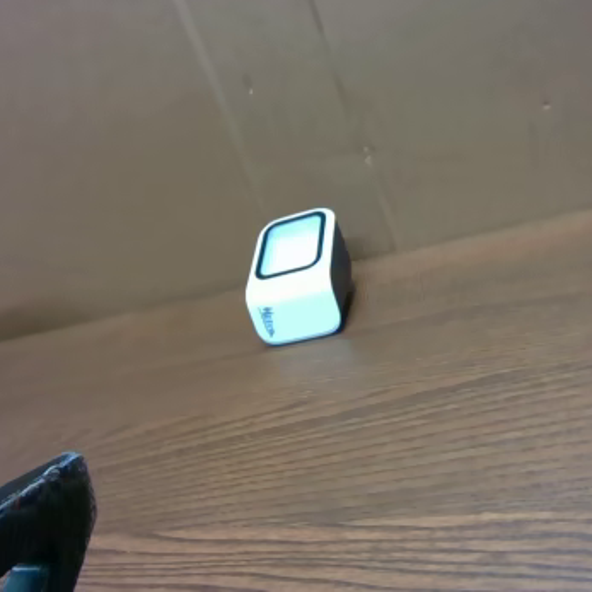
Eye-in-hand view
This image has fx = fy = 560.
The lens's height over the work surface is 9.9 in.
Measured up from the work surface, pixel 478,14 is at 8.6 in.
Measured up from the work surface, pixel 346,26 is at 9.8 in.
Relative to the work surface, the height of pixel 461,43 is 7.8 in.
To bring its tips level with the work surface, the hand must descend 7.3 in.
